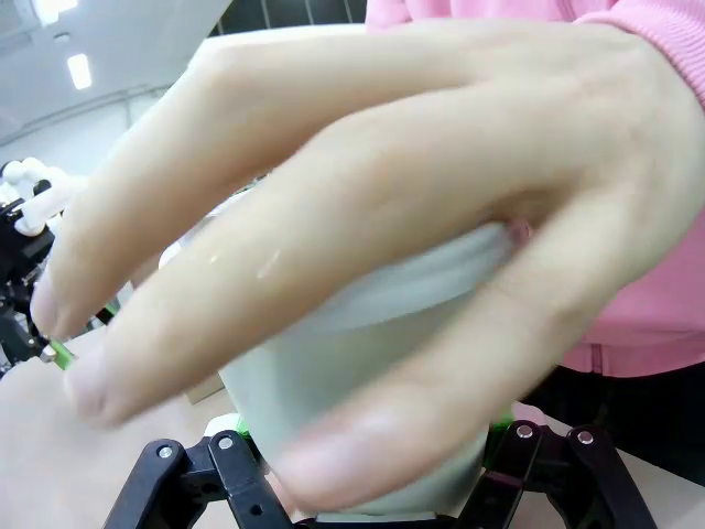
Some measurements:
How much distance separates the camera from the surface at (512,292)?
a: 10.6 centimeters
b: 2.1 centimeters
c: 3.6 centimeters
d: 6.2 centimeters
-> d
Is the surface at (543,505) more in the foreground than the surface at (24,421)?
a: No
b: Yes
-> b
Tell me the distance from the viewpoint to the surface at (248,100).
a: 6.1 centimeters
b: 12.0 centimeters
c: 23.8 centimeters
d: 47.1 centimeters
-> a
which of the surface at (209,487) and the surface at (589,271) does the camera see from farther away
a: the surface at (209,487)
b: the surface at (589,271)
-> a
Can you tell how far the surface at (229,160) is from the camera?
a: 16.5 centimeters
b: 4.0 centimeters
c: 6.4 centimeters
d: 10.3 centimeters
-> c
